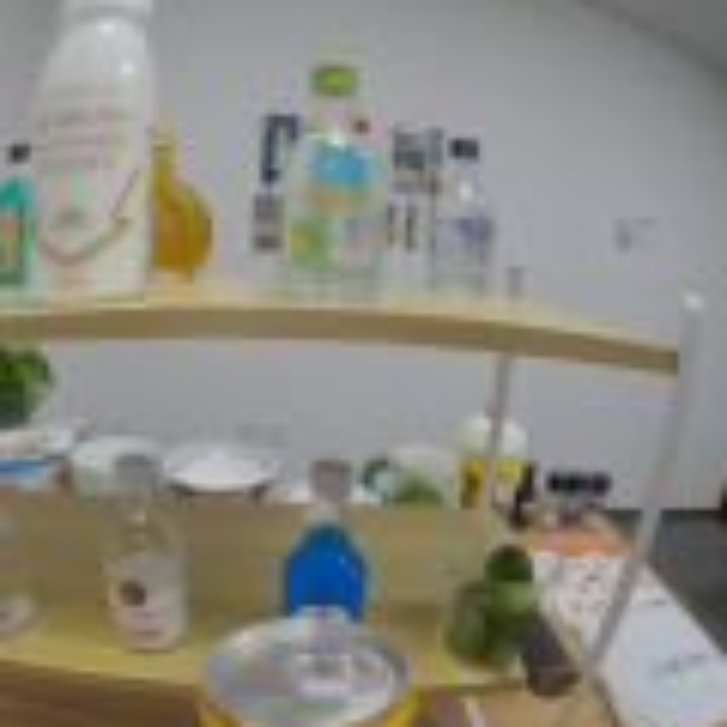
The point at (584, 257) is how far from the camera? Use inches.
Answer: 83.1 in
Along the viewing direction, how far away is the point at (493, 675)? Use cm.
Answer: 22.4 cm
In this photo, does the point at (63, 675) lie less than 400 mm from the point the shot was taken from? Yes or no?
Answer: Yes
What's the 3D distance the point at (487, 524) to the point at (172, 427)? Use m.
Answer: 1.859 m
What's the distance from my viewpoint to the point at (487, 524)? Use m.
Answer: 0.389 m
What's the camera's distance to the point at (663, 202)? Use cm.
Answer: 210.7 cm
